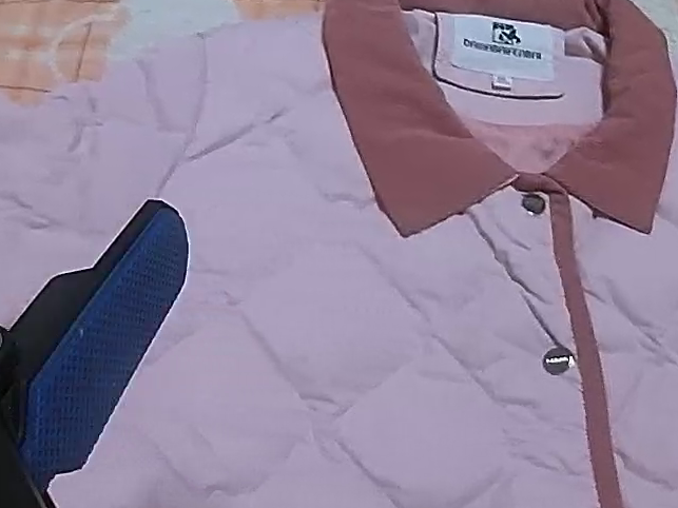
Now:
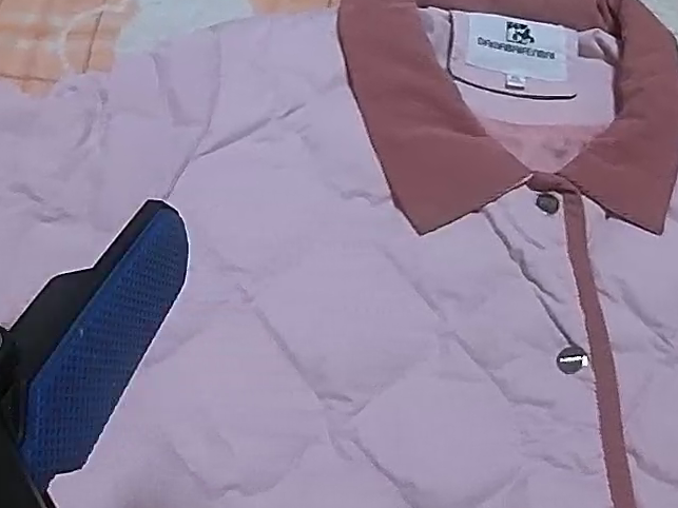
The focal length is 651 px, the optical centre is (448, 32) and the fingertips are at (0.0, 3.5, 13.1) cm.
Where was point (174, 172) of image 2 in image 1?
[161, 177]
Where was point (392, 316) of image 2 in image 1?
[376, 318]
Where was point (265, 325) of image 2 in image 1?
[249, 327]
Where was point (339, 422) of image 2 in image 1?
[323, 423]
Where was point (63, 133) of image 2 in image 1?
[54, 141]
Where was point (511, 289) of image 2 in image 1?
[497, 290]
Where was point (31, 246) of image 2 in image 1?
[21, 251]
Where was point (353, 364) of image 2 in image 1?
[337, 365]
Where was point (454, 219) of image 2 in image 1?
[439, 221]
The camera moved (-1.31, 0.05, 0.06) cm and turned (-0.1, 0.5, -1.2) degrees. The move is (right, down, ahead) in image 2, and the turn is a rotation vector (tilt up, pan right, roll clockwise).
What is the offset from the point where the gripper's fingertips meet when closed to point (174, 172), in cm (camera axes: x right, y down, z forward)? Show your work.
Match in image 1: (161, 177)
Lens distortion: too large to triangulate
Depth ≈ 30.3 cm
Right of the camera ≈ -13.9 cm
Down from the camera ≈ 7.1 cm
From the fingertips = (right, down, depth) - fingertips = (-13.9, 7.1, 30.3) - (0.0, 3.5, 13.1) = (-13.9, 3.6, 17.2) cm
Would the fingertips close on that exact spot? no
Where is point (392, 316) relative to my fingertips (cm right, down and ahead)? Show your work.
Match in image 1: (376, 318)
Lens distortion: too large to triangulate
Depth ≈ 28.8 cm
Right of the camera ≈ -2.7 cm
Down from the camera ≈ 13.6 cm
From the fingertips = (right, down, depth) - fingertips = (-2.7, 13.6, 28.8) - (0.0, 3.5, 13.1) = (-2.7, 10.1, 15.7) cm
Would the fingertips close on that exact spot? no
